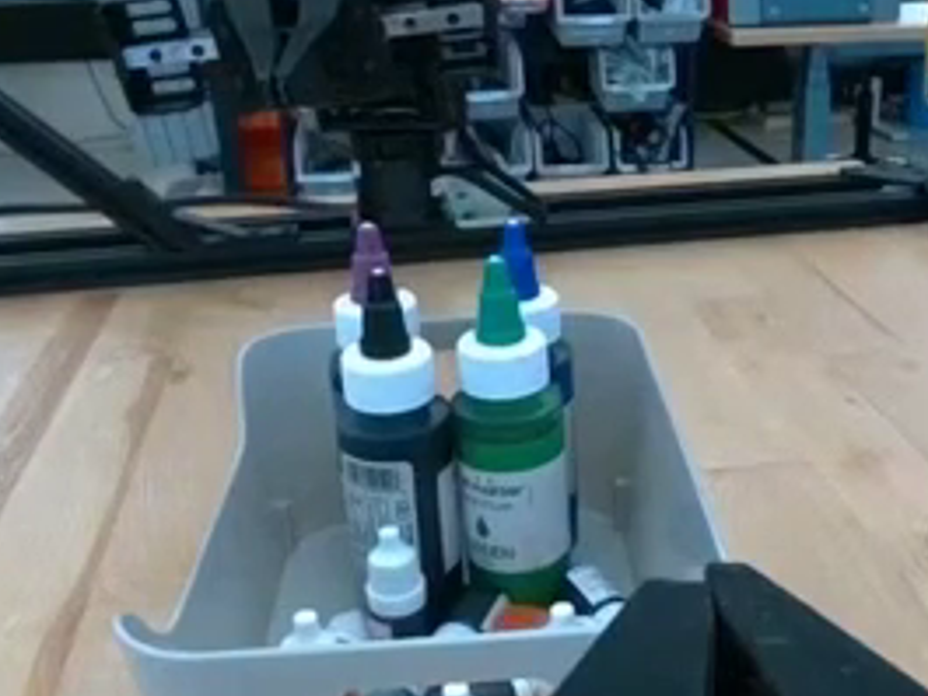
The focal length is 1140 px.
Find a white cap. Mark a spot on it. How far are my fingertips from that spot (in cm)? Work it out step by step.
Where the fingertips would meet: pixel (705, 605), depth ≈ 10.9 cm
White cap: pixel (397, 578), depth ≈ 34.2 cm
Forward = object depth - fingertip depth = 34.2 - 10.9 = 23.3 cm
Right of the fingertips ≈ -7.0 cm
Down from the fingertips ≈ 3.2 cm
Total distance = √(forward² + right² + down²) = √(23.3² + (-7.0)² + 3.2²) = 24.5 cm
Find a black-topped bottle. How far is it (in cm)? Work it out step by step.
Position in the image: (397, 424)
Edge pixels: (342, 443), (454, 436)
Size in the image = √((454 - 342)² + (443 - 436)²) = 112 px
Actual size ≈ 3.3 cm
Distance from the camera = focal length × actual size / size in the image = 1140 × 3.3 / 112 = 33.6 cm
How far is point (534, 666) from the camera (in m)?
0.252
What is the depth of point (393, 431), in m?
0.337
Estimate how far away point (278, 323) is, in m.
0.635
